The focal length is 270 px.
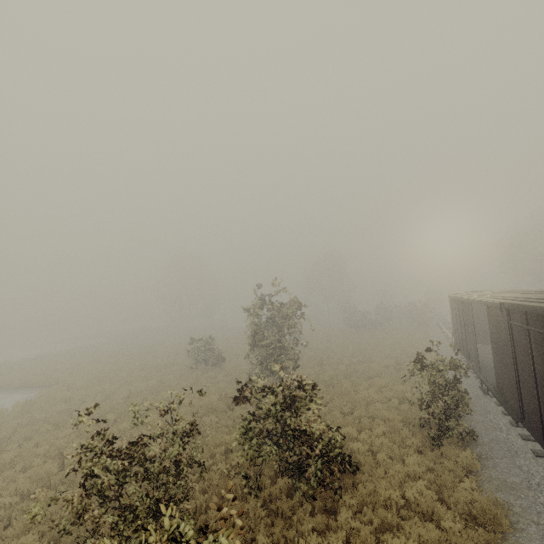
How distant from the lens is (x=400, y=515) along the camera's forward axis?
7.16 meters

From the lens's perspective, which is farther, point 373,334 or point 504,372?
point 373,334

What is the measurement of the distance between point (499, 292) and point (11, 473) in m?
20.5

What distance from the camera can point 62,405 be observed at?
626 inches

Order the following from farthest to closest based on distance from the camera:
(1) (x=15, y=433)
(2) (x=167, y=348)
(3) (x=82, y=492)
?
1. (2) (x=167, y=348)
2. (1) (x=15, y=433)
3. (3) (x=82, y=492)

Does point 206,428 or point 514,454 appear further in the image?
point 206,428

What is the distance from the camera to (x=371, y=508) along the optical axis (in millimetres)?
7262

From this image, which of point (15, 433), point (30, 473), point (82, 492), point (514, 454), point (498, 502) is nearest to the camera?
point (82, 492)

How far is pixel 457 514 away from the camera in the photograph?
691 cm

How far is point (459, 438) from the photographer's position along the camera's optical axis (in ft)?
31.2

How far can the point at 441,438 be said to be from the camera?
33.6 feet

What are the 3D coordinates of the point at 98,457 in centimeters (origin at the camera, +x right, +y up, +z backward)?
(-333, -356, -521)

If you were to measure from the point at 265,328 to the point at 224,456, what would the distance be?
7.20 meters

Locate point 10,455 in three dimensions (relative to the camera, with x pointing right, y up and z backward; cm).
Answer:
(-1010, -708, -1052)

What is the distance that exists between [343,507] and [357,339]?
2747 cm

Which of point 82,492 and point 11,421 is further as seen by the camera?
point 11,421

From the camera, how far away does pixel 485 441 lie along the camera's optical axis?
9.65 metres

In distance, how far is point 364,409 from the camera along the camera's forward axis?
13938mm

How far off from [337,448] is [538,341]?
18.9ft

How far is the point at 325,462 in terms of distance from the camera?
7133mm
